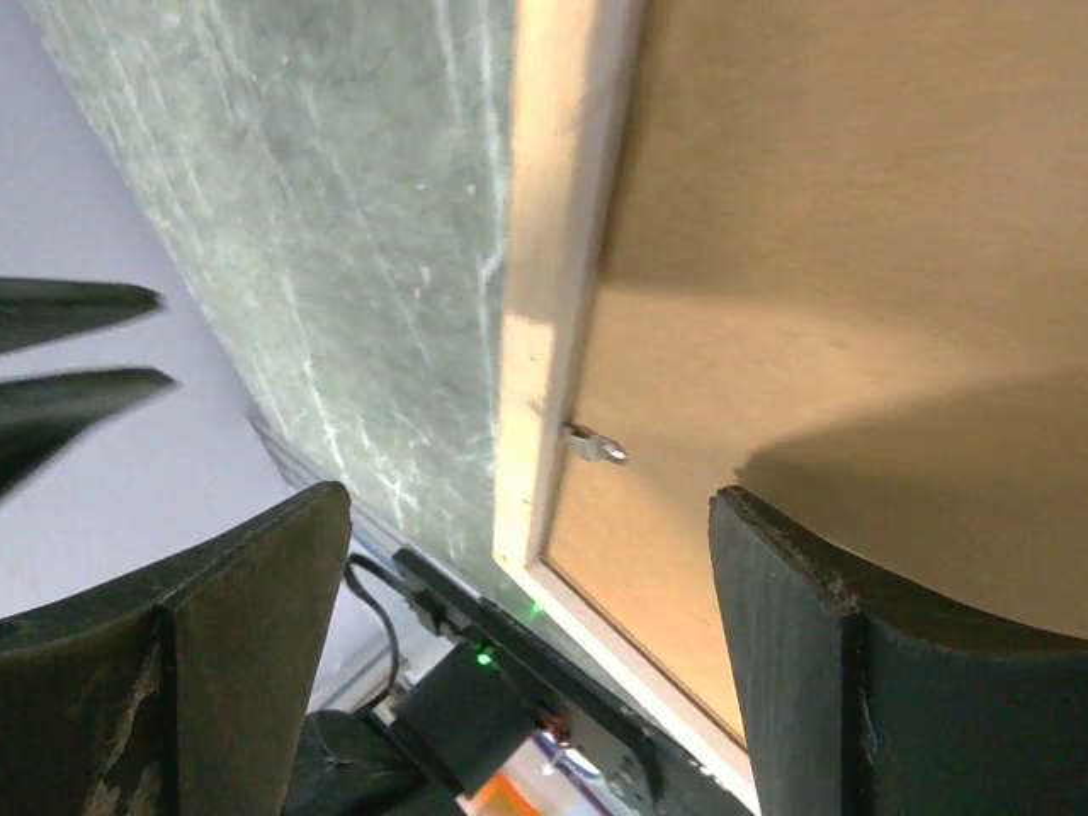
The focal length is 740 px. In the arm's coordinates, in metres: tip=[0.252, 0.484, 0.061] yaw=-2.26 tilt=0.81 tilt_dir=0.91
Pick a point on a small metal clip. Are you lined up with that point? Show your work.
Small metal clip: at (595, 449)
Where the gripper would land if it went straight down: (641, 407)
Error right in the picture: about -0.010 m
Error up in the picture: about -0.024 m
Picture right, in the arm's axes = (cos(yaw), sin(yaw)) = (cos(-2.26), sin(-2.26)) = (-0.636, -0.772)
Picture up, in the arm's axes = (-sin(yaw), cos(yaw)) = (0.772, -0.636)
Move = error right * picture right + error up * picture up = -0.010 * (-0.636, -0.772) + (-0.024) * (0.772, -0.636) = (-0.012, 0.023) m
Goal = tip + move = (0.252, 0.484) + (-0.012, 0.023) = (0.240, 0.507) m
Length of the move = sqrt((-0.012)^2 + 0.023^2) = 0.026 m
Lined up (within 0.02 m)? 0.026 >= 0.02, so no
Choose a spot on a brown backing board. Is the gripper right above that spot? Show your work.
Brown backing board: at (927, 327)
Where the gripper would land if it went straight down: (641, 407)
Error right in the picture: about 0.044 m
Error up in the picture: about 0.053 m
Picture right, in the arm's axes = (cos(yaw), sin(yaw)) = (cos(-2.26), sin(-2.26)) = (-0.636, -0.772)
Picture up, in the arm's axes = (-sin(yaw), cos(yaw)) = (0.772, -0.636)
Move = error right * picture right + error up * picture up = 0.044 * (-0.636, -0.772) + 0.053 * (0.772, -0.636) = (0.013, -0.068) m
Goal = tip + move = (0.252, 0.484) + (0.013, -0.068) = (0.265, 0.416) m
Length of the move = sqrt(0.013^2 + (-0.068)^2) = 0.069 m
Lined up (within 0.02 m)? 0.069 >= 0.02, so no
